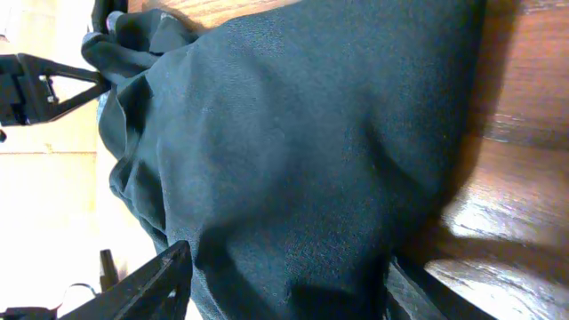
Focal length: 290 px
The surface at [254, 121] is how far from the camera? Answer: 0.111 m.
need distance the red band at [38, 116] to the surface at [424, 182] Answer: Not in the image.
